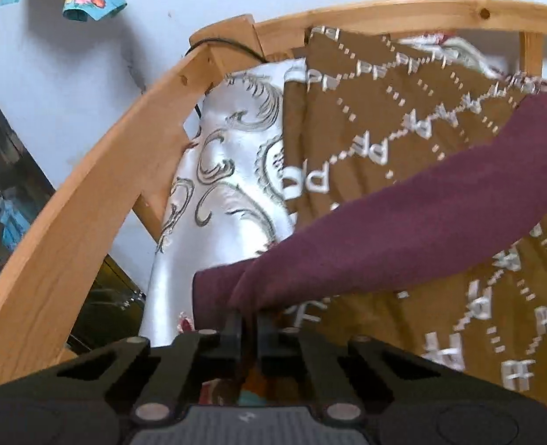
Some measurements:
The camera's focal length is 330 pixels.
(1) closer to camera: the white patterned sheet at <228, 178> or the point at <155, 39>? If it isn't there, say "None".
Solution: The white patterned sheet at <228, 178> is the nearer one.
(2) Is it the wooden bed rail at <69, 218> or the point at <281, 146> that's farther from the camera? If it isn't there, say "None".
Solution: the point at <281, 146>
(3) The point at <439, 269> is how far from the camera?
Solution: The point at <439, 269> sits about 19.9 cm away.
